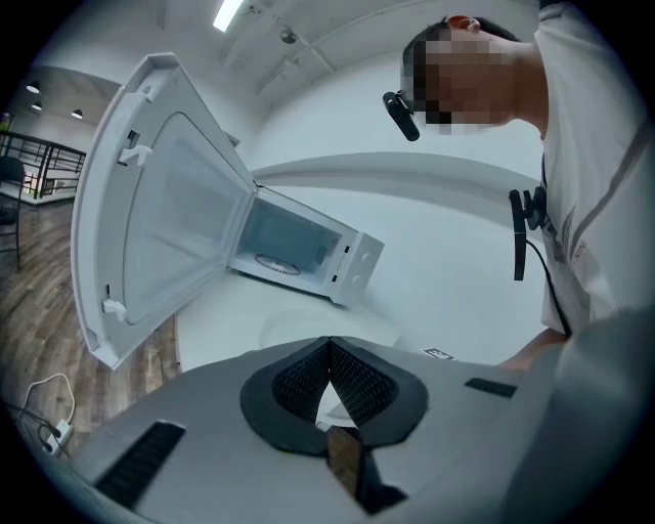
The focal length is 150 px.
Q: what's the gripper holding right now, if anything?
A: nothing that I can see
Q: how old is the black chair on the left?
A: I can't tell the chair's age from a photo.
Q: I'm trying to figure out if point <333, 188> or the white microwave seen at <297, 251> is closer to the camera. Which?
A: The white microwave seen at <297, 251>
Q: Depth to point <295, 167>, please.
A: Approximately 126.1 centimetres
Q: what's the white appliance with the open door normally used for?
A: heating food
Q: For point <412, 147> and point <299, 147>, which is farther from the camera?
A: Point <299, 147>
